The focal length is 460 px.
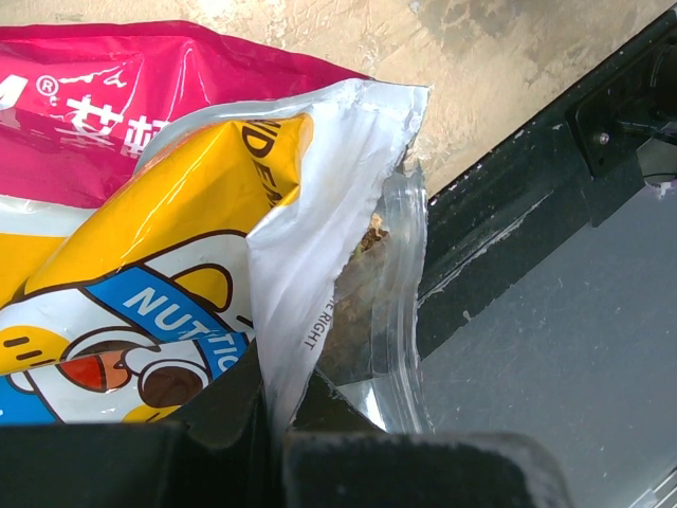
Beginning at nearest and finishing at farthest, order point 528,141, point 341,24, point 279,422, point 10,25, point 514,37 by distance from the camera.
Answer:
1. point 279,422
2. point 10,25
3. point 341,24
4. point 514,37
5. point 528,141

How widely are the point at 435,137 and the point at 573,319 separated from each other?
0.237 meters

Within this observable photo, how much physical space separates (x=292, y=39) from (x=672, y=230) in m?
0.418

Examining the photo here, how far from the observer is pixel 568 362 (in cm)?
46.2

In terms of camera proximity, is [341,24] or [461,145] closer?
[341,24]

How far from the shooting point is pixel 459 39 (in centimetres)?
33.2

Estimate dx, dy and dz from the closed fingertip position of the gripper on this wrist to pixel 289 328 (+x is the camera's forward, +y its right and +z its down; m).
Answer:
(-0.064, 0.009, -0.012)

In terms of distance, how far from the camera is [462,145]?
14.05 inches

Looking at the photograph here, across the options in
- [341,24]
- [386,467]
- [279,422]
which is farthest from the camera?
[341,24]

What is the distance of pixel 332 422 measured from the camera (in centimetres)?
7.5

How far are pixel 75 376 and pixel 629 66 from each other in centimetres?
44.7

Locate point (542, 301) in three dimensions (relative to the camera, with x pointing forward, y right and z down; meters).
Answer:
(0.425, 0.185, 0.043)

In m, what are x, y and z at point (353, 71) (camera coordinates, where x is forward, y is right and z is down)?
(0.297, 0.009, -0.118)

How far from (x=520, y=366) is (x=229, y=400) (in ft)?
1.343

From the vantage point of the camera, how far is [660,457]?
573 millimetres

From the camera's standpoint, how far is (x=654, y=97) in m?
0.395

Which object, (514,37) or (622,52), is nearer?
(514,37)

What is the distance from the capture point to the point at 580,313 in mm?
450

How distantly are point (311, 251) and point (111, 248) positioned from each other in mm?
59

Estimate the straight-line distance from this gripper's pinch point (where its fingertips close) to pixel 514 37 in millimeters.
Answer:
314

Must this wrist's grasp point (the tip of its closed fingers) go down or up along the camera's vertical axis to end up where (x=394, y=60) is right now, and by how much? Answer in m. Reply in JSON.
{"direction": "up", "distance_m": 0.159}

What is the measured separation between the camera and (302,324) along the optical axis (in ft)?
0.271

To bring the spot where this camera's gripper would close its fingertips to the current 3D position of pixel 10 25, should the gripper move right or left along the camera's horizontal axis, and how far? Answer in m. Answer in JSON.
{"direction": "left", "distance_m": 0.155}

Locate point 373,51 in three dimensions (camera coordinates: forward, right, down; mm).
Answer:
(309, 23, -137)

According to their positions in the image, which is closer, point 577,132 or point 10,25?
point 10,25

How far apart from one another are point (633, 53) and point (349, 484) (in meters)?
0.471

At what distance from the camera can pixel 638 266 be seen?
0.464 meters
